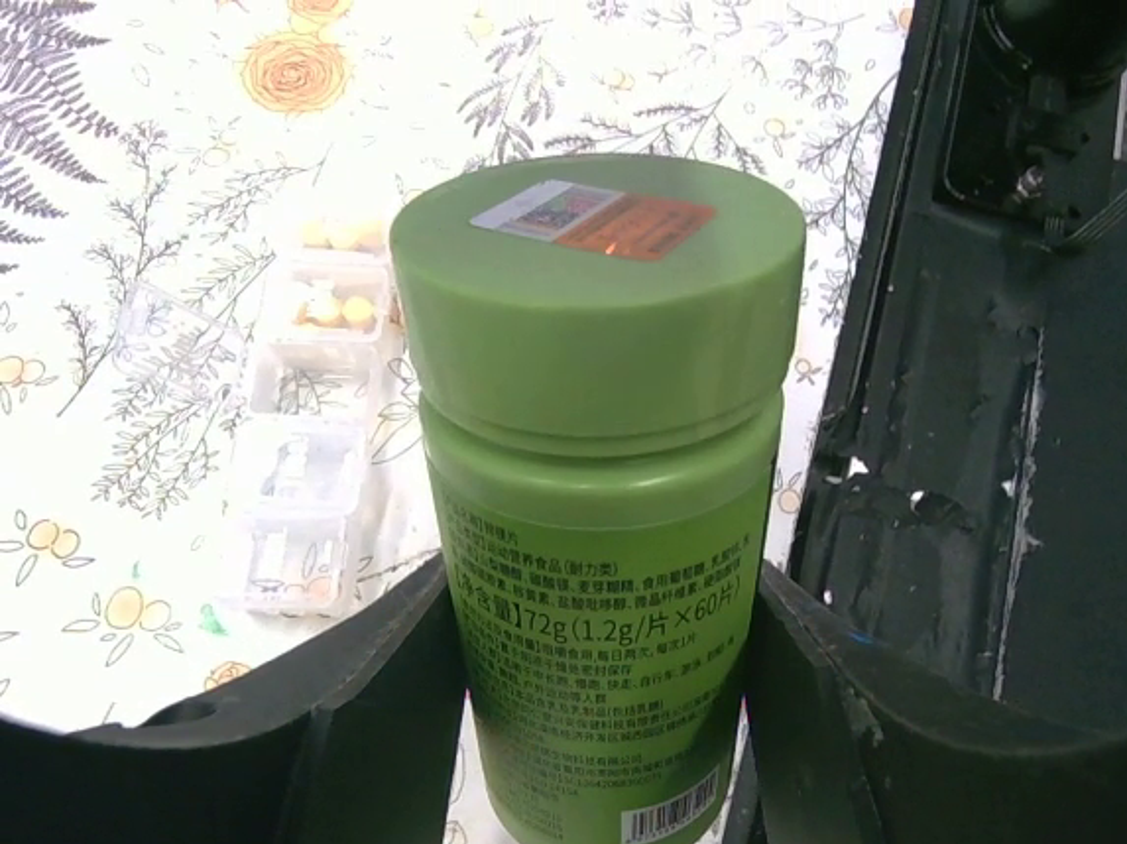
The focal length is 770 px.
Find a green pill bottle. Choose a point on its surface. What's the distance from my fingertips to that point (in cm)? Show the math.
Where the fingertips would meet: at (606, 572), depth ~ 14.9 cm
Green pill bottle: at (600, 303), depth ~ 7.3 cm
Forward = object depth - fingertip depth = 7.3 - 14.9 = -7.6 cm
Right of the fingertips ~ 0.0 cm
Down from the fingertips ~ -3.5 cm
Total distance = sqrt(forward**2 + right**2 + down**2) = sqrt((-7.6)**2 + 0.0**2 + (-3.5)**2) = 8.4 cm
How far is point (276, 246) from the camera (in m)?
0.28
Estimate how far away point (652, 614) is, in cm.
9.8
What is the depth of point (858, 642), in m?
0.10
